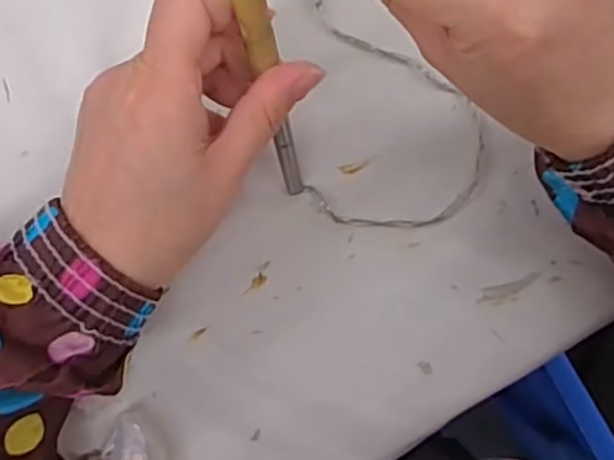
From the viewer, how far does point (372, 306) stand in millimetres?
339

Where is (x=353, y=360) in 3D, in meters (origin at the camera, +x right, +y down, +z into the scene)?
(0.022, 0.062, 0.336)

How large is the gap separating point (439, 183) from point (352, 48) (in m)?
0.078

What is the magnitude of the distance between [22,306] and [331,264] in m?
0.146

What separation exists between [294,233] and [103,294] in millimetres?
114

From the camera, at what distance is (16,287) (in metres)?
0.252

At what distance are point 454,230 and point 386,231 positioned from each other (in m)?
0.033

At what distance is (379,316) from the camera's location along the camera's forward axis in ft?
1.112

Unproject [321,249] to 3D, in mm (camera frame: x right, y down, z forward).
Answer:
(7, 10, 340)

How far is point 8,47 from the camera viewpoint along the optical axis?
0.335m

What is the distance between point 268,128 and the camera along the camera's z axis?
10.33 inches

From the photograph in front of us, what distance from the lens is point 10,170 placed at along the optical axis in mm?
332

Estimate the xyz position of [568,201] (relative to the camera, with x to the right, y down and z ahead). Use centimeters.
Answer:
(10.4, -1.1, 28.3)

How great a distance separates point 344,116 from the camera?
0.346 m

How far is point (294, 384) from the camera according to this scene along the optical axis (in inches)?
13.10

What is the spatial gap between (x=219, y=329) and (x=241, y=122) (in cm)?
11.7

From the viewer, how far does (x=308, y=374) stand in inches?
13.14

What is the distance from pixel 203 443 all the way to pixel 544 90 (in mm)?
219
